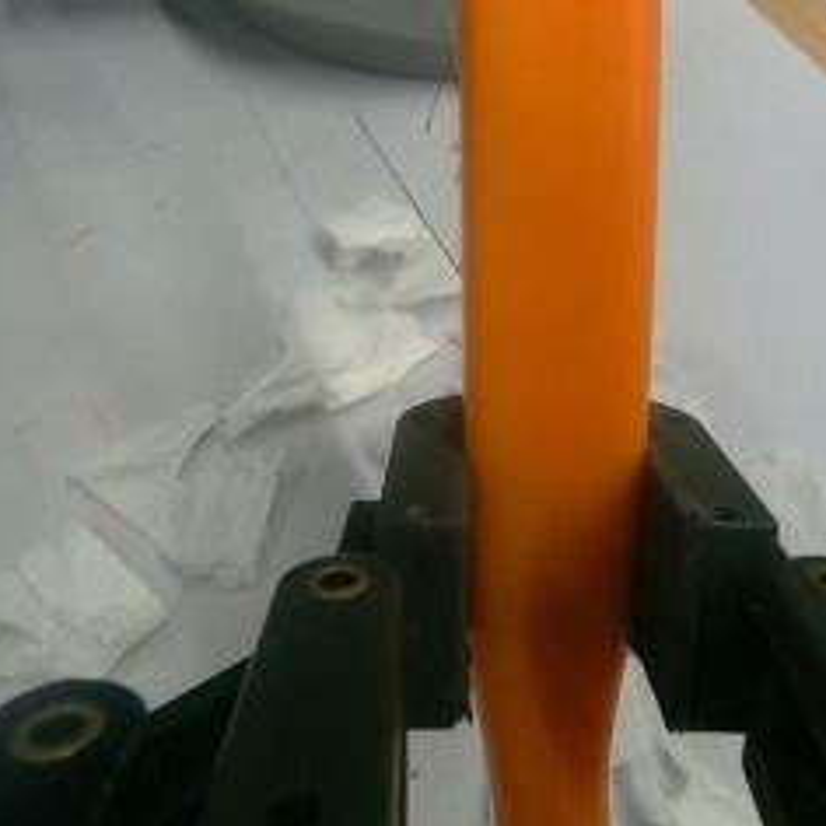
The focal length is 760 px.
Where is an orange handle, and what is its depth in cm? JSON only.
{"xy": [554, 54], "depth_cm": 8.0}
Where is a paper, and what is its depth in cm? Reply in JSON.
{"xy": [50, 621], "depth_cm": 19.8}
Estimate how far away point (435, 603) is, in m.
0.08
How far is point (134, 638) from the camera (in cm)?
19.9
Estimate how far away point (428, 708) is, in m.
0.08
